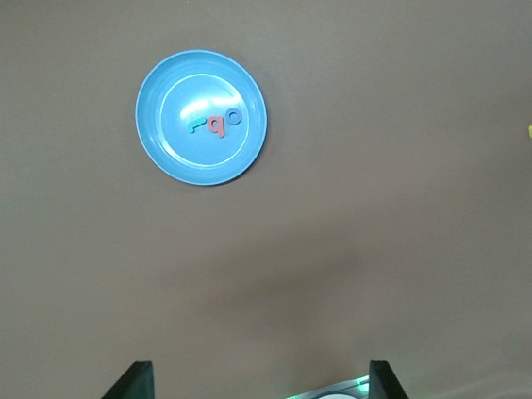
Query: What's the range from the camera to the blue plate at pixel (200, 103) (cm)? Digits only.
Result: 56.7
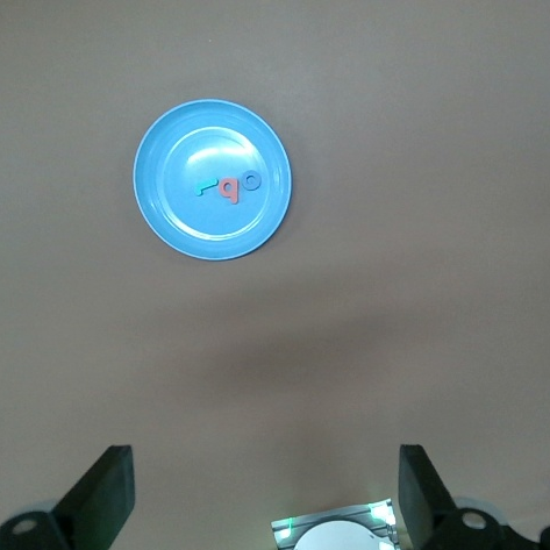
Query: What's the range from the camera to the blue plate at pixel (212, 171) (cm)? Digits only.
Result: 58.1
